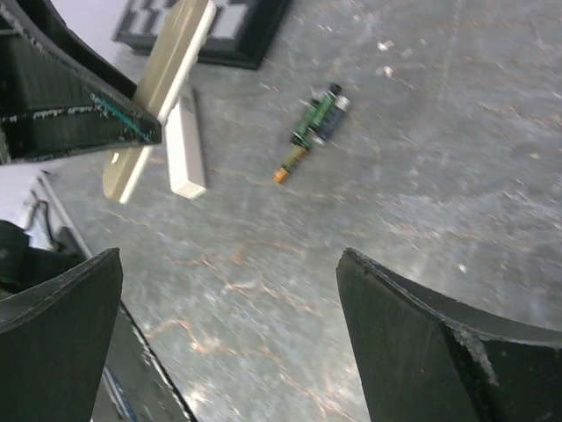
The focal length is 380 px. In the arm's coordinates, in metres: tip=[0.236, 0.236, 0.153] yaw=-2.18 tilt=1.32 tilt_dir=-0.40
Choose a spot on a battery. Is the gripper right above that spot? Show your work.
Battery: pixel (335, 116)
Where the gripper would land: (373, 296)
Gap right in the image ≈ -0.011 m
Gap up in the image ≈ 0.147 m
Image right, in the arm's axes = (cos(yaw), sin(yaw)) = (cos(-2.18), sin(-2.18)) = (-0.572, -0.820)
Image up, in the arm's axes = (-sin(yaw), cos(yaw)) = (0.820, -0.572)
Move = gap right × image right + gap up × image up = -0.011 × (-0.572, -0.820) + 0.147 × (0.820, -0.572) = (0.127, -0.075) m
Goal = tip + move = (0.236, 0.236) + (0.127, -0.075) = (0.363, 0.161) m
Distance to move = √(0.127² + (-0.075)²) = 0.147 m
Lined up (within 0.02 m)? 0.147 ≥ 0.02, so no
